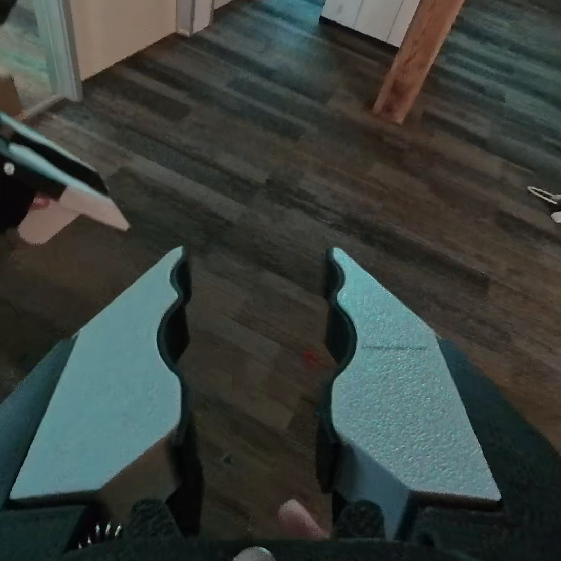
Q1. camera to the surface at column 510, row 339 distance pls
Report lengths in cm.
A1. approximately 154.0 centimeters

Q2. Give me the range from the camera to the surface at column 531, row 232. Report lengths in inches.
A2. approximately 78.7 inches

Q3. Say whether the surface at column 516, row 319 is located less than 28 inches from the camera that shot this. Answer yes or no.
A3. no

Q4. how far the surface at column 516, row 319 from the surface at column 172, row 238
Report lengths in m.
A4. approximately 1.320 meters

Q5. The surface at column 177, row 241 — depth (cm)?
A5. approximately 144.5 centimeters

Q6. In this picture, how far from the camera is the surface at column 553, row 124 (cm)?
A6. approximately 284.8 centimeters

